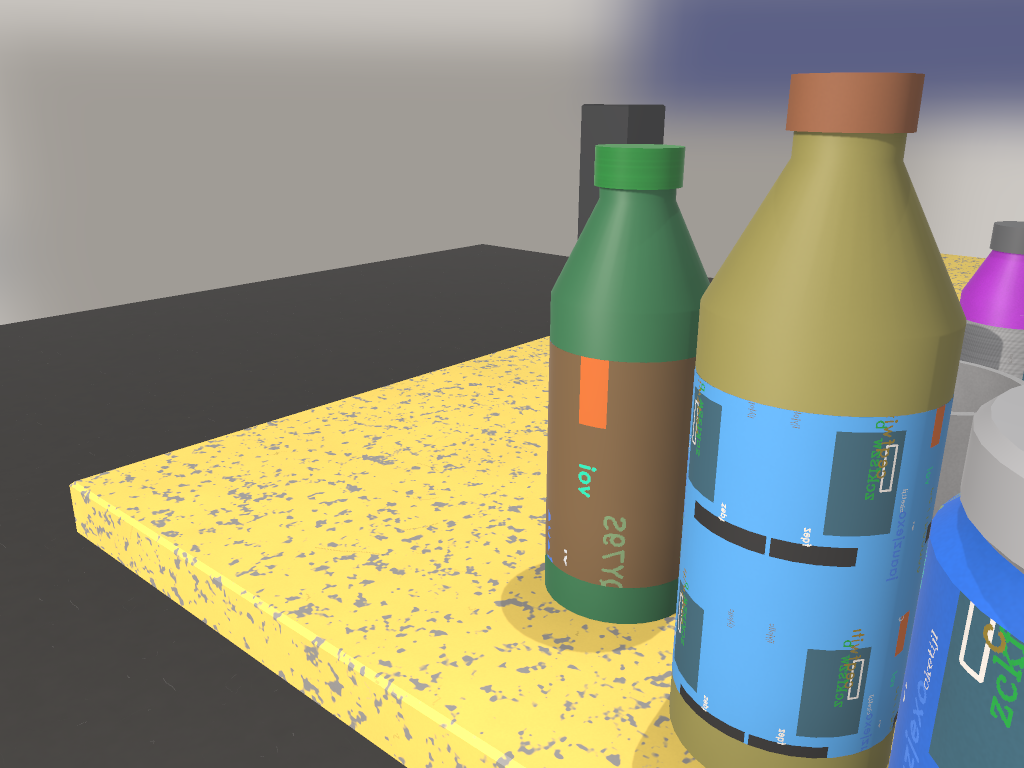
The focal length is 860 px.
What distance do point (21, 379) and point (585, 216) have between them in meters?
2.403

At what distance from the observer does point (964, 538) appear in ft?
0.402

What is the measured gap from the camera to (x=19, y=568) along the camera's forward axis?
1.985 metres

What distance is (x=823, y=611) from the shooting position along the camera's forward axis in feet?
0.706

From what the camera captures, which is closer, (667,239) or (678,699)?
(678,699)

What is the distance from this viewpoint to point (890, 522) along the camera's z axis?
0.209 metres

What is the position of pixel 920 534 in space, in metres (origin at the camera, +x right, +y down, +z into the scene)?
(0.103, 0.038, 0.217)

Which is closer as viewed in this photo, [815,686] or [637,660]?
[815,686]

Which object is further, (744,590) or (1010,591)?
(744,590)

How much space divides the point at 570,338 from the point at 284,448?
234 mm

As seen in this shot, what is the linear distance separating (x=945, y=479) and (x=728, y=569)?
85 millimetres

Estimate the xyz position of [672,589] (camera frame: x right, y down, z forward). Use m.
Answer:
(0.059, 0.075, 0.315)

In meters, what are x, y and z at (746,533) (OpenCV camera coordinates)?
(0.059, 0.038, 0.218)

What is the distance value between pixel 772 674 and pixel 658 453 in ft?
0.290

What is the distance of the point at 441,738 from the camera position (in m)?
0.266

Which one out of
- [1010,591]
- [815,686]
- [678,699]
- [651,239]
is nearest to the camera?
[1010,591]

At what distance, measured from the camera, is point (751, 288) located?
208 mm

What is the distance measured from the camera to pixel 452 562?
35.4cm

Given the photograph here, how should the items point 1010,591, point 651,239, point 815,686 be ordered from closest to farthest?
point 1010,591 → point 815,686 → point 651,239

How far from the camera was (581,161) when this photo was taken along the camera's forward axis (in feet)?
7.042

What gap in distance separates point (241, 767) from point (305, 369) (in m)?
2.212

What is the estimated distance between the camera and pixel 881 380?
0.196 metres

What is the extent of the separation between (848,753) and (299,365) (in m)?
3.429
